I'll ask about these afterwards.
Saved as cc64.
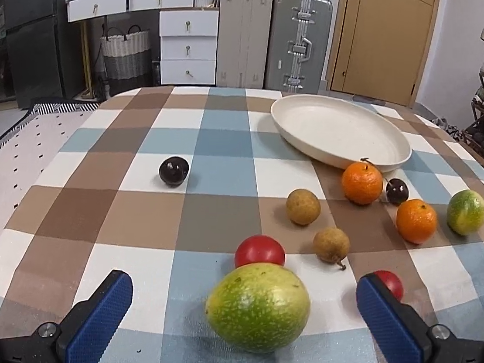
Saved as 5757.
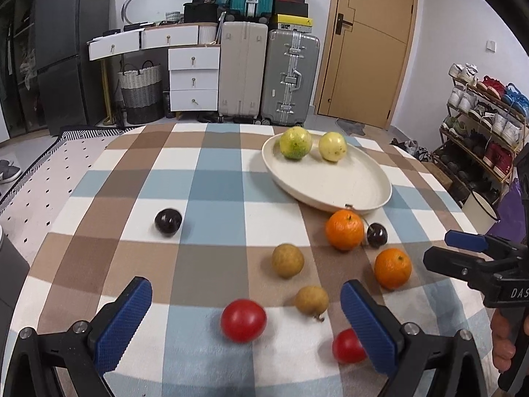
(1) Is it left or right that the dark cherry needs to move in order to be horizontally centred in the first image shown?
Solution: Left
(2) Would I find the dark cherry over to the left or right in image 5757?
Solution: Left
